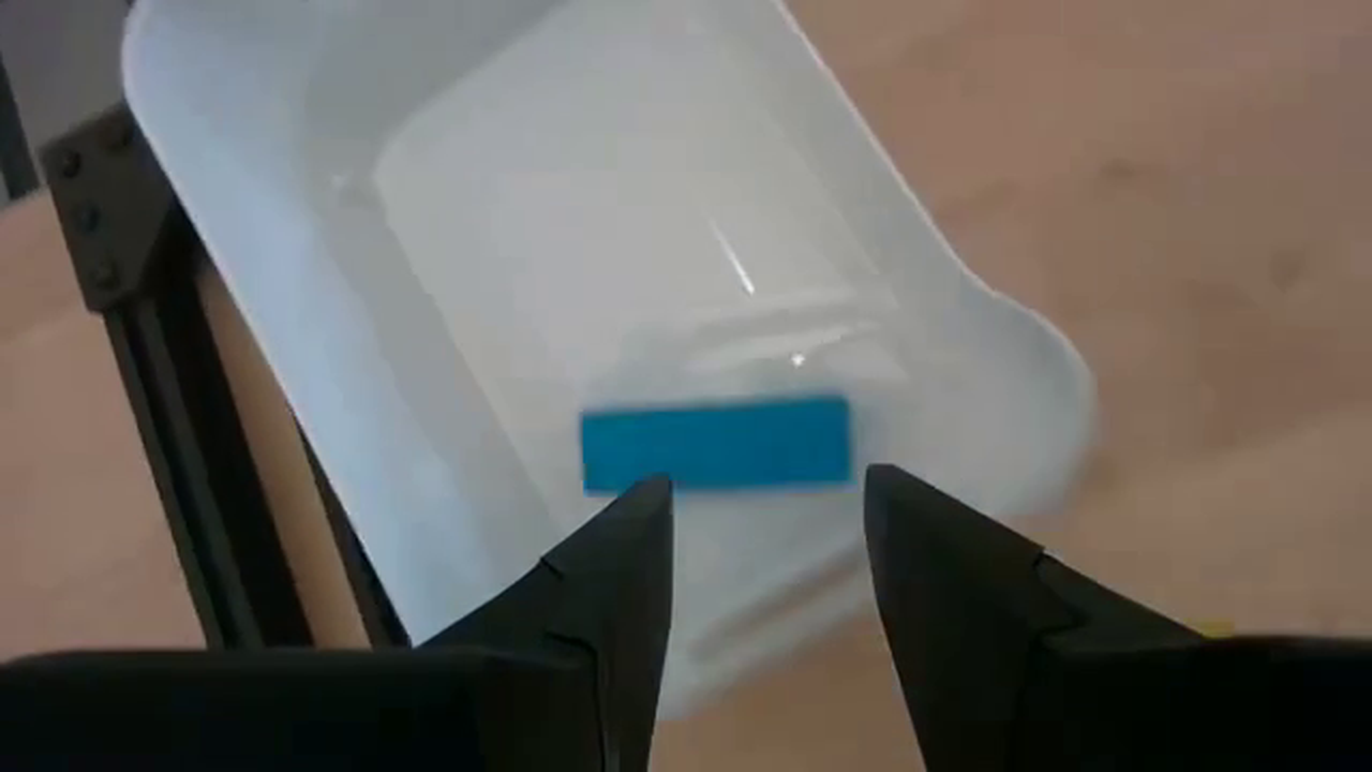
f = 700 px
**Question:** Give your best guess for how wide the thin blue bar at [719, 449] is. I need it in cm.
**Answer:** 2.4 cm

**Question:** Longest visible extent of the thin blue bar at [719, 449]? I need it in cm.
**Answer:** 7.4 cm

